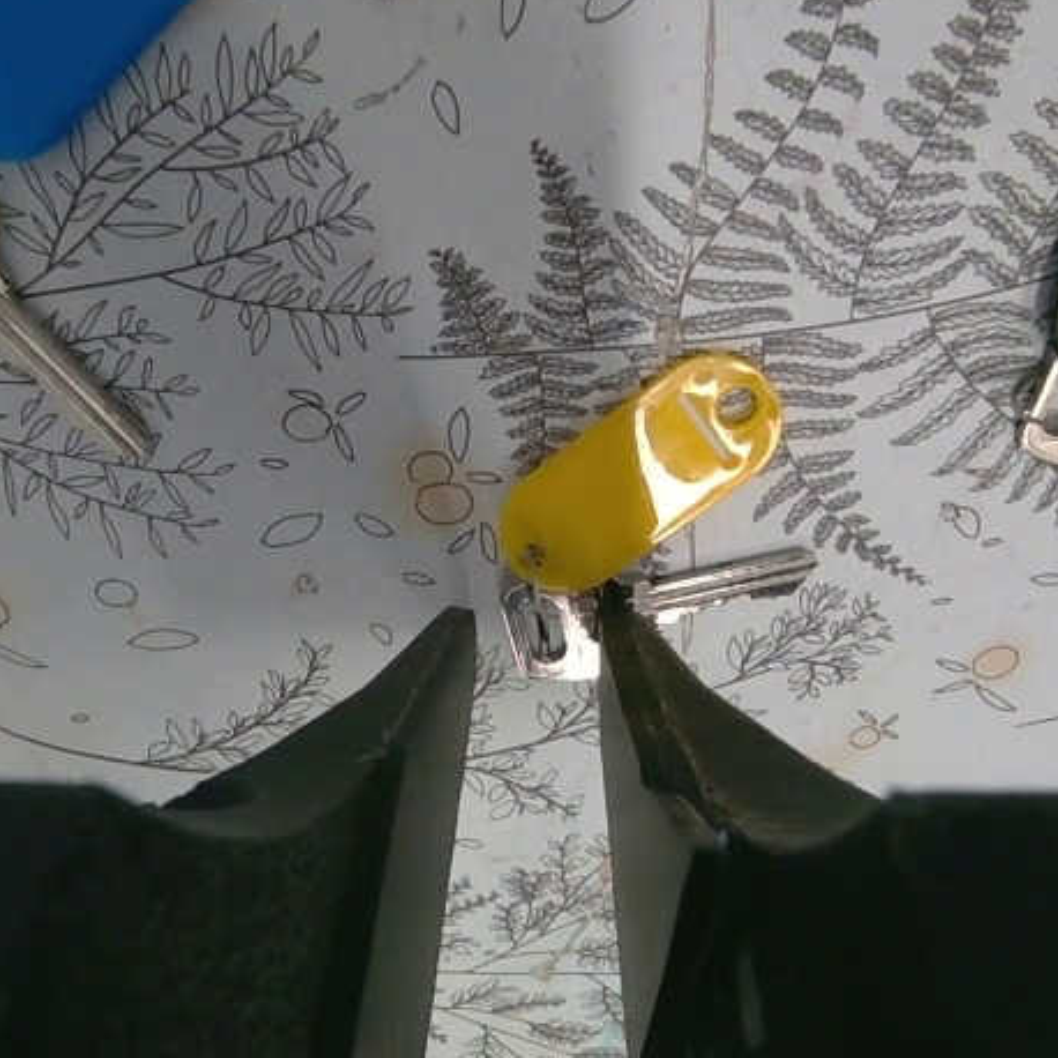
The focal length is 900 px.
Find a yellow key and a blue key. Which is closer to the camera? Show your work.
Yellow key: pixel (698, 433), depth ≈ 13.4 cm
Blue key: pixel (1, 42), depth ≈ 10.2 cm
Comparison: 10.2 < 13.4
Closer to the camera: blue key
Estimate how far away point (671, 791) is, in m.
0.075
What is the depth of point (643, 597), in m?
0.151
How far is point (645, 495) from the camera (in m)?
0.138
